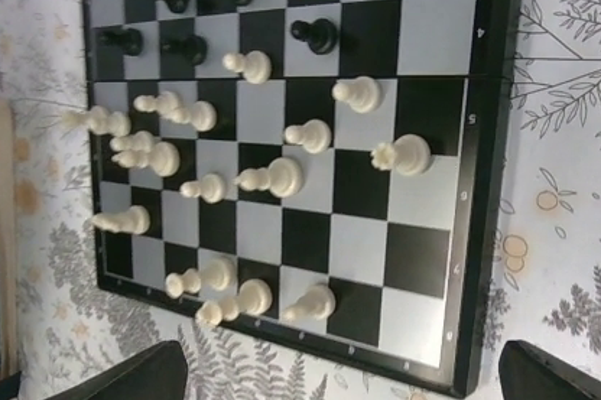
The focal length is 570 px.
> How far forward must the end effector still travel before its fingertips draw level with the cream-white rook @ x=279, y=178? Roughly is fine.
14cm
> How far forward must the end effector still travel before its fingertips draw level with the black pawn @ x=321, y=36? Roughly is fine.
17cm
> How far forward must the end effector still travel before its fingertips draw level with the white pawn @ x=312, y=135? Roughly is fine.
14cm
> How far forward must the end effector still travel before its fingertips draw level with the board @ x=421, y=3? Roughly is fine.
16cm
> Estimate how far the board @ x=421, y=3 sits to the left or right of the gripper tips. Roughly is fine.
right: 3cm
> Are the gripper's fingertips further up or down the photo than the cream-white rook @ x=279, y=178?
down
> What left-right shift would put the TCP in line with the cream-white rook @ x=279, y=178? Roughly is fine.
left: 3cm
